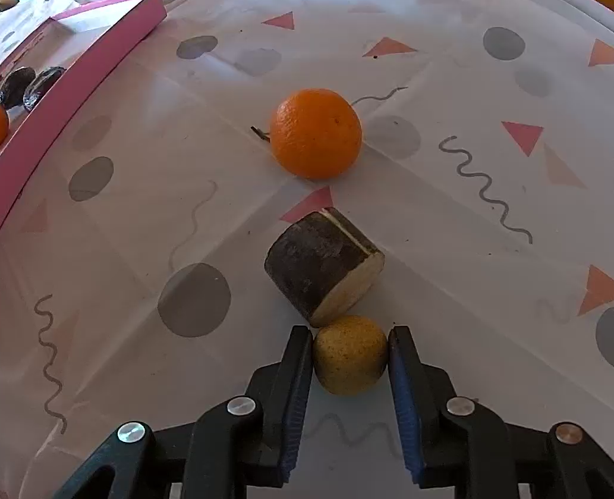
Query: Looking at this photo, would you say the spot at pixel (x=382, y=403) is nearer to the camera than the spot at pixel (x=253, y=174)? Reply YES or NO.
Result: YES.
Query: Work out which of the spot at pixel (x=252, y=37) and the spot at pixel (x=443, y=81) is closer to the camera. Answer in a sentence.
Result: The nearer one is the spot at pixel (x=443, y=81).
Query: How far from the camera would you say the spot at pixel (x=205, y=82) is? Report lengths in centimetres. Answer in a sentence.
Result: It's roughly 20.3 cm from the lens.
